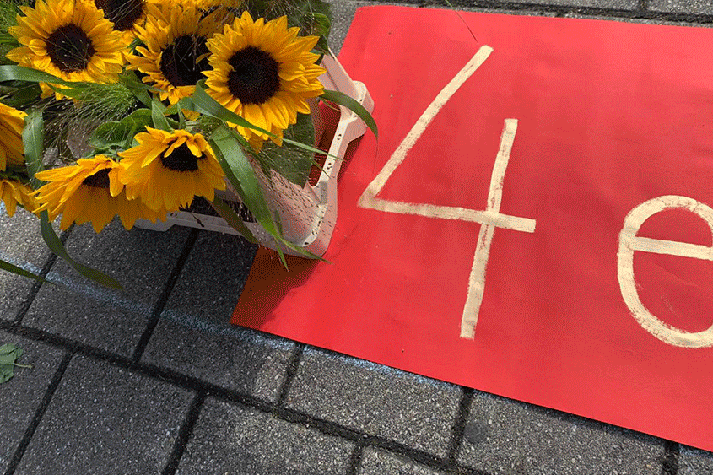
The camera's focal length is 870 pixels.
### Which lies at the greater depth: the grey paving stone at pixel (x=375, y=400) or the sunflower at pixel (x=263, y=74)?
grey paving stone

